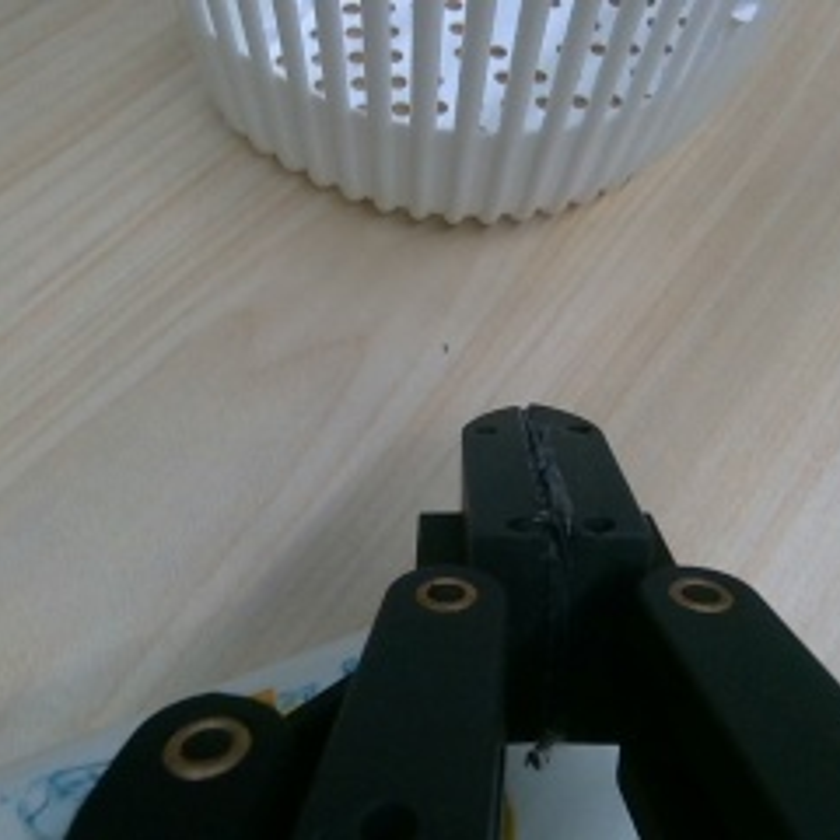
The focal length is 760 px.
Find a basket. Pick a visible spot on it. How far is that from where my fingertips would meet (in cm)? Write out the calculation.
Where the fingertips would meet: pixel (527, 463), depth ≈ 11.2 cm
Basket: pixel (470, 110), depth ≈ 12.8 cm
Forward = object depth - fingertip depth = 12.8 - 11.2 = 1.6 cm
Right of the fingertips ≈ -0.8 cm
Down from the fingertips ≈ -5.9 cm
Distance = √(forward² + right² + down²) = √(1.6² + (-0.8)² + (-5.9)²) = 6.2 cm
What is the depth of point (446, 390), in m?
0.151
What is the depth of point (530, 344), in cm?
15.6
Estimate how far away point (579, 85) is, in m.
0.129
